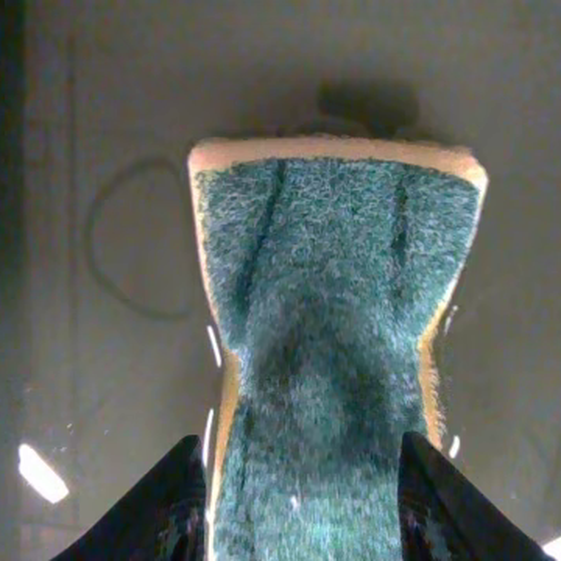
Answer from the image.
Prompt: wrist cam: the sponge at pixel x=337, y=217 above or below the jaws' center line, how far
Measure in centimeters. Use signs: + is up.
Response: +4.2

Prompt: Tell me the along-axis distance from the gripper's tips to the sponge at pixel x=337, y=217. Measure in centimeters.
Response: 1.7

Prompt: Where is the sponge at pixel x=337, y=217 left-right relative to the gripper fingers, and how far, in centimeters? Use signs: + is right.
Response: +0.7

